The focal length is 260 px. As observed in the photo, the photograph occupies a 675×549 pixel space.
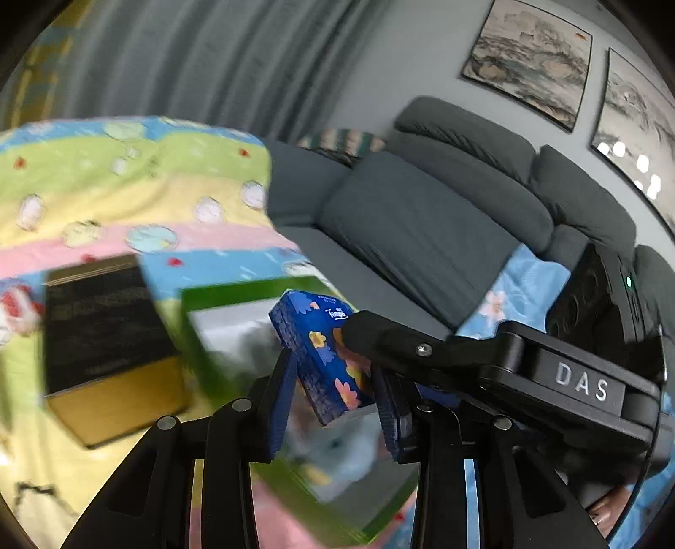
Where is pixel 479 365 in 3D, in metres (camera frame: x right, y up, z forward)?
(0.039, -0.020, 0.060)

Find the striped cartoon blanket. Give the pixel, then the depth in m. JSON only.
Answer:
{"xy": [127, 186], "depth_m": 0.365}

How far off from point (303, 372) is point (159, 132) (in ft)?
2.03

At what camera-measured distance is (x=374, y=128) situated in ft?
3.58

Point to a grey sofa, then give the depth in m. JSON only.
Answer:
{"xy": [422, 220], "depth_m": 0.678}

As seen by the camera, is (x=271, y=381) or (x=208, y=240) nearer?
(x=271, y=381)

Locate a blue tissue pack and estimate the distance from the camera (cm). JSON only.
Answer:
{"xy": [323, 357], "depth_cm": 10.5}

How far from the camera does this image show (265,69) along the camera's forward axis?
766 mm

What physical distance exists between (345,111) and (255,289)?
1.28m

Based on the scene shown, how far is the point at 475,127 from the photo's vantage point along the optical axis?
70.6cm

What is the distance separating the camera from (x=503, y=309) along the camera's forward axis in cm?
56.4

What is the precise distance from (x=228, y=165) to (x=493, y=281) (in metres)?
0.71

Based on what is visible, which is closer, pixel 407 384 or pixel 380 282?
pixel 407 384

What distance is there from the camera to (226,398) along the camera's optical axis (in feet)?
0.57

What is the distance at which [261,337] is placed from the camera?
285 mm

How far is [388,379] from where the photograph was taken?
8.9 cm

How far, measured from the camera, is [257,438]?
0.211ft

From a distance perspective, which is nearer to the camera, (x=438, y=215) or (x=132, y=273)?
(x=132, y=273)

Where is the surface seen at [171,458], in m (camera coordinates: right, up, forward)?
(-0.043, -0.045, 0.047)

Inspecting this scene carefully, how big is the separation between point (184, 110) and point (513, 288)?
121.8 cm
